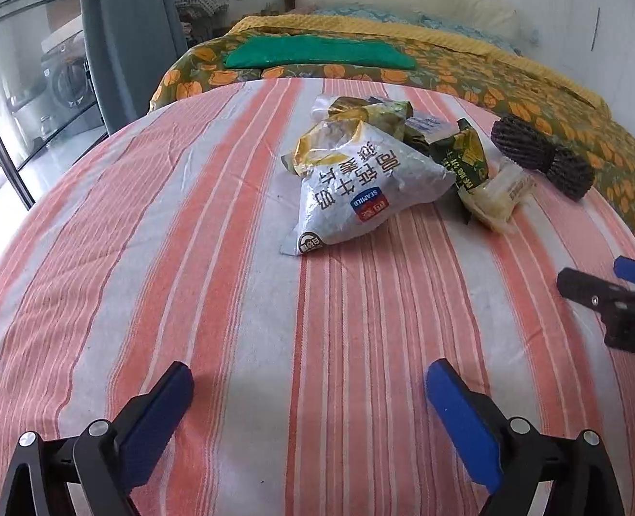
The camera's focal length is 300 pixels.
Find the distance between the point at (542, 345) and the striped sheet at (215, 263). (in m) Approximately 0.176 m.
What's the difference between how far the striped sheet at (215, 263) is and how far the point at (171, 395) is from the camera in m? Approximately 0.061 m.
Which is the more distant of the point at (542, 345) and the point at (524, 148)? The point at (524, 148).
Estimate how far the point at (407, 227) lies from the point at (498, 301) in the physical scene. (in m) Approximately 0.067 m.
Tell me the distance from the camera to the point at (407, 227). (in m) Approximately 0.167 m.
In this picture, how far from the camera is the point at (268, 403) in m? Approximately 0.101 m.
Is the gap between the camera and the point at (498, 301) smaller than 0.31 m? Yes.
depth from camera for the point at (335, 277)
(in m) Approximately 0.141 m.
